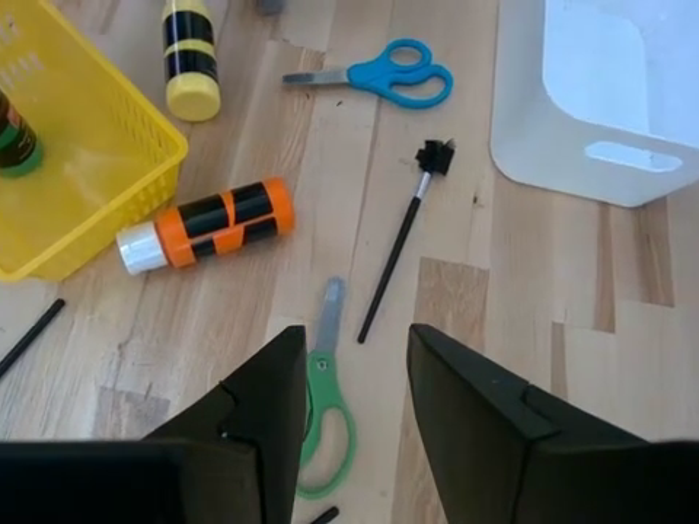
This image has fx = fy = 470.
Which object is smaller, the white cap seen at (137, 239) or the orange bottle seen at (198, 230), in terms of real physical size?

white cap

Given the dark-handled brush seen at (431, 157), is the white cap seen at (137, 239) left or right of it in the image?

left

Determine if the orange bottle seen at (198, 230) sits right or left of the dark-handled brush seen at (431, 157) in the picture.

left

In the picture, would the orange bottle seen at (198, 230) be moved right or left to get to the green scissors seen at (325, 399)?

right

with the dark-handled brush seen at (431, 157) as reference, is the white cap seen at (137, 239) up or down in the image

down

